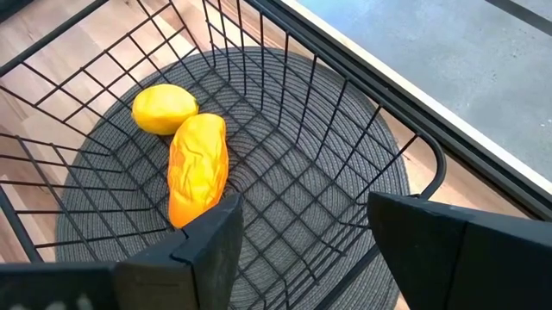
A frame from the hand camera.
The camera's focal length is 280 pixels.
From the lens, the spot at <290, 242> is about 0.274 meters away.
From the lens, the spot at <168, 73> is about 0.352 meters away.
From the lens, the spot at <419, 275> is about 0.073 meters away.
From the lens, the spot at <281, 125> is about 0.317 meters away.
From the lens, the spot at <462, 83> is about 1.247 meters away.
